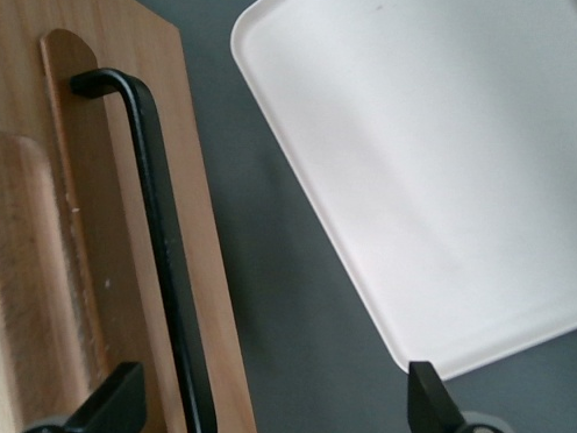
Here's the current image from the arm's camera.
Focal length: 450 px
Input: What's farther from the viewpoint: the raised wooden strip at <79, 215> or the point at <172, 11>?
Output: The point at <172, 11>
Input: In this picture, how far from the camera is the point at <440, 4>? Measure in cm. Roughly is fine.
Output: Roughly 36 cm
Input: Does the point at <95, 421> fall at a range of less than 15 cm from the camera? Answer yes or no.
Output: Yes
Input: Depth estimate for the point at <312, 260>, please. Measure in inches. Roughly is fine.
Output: Roughly 17 in
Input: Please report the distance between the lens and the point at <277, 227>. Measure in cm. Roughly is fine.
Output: Roughly 43 cm
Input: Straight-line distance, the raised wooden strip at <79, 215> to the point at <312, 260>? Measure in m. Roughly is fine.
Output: Roughly 0.27 m
